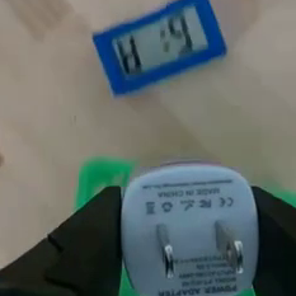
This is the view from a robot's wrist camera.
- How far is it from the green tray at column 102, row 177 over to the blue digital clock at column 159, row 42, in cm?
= 7.4
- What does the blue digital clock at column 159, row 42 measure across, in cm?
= 3.3
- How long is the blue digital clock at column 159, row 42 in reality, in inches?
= 2.5
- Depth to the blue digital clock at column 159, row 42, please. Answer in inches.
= 8.4
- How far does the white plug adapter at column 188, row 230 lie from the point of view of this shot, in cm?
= 9.1
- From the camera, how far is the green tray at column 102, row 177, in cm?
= 20.2
